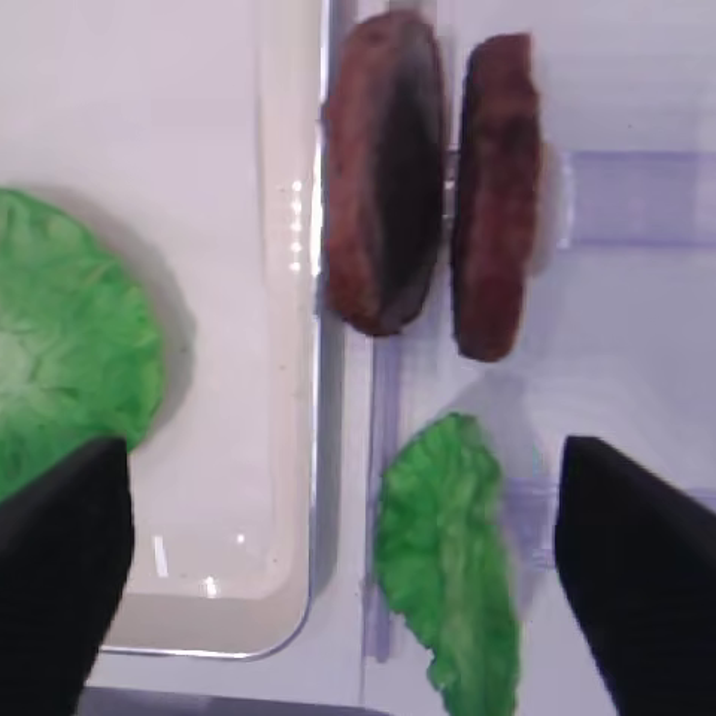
- Relative to the gripper, how far over to the left or right is the bright green lettuce leaf @ (458,570) (mm)?
- Right: 36mm.
- Measured only along the gripper's pointing direction, how far away from the fingertips is the bright green lettuce leaf @ (458,570) (mm)?
- 79mm.
- in gripper-cam coordinates, is the bright green lettuce leaf @ (458,570) an up move or a down move?
- Down.
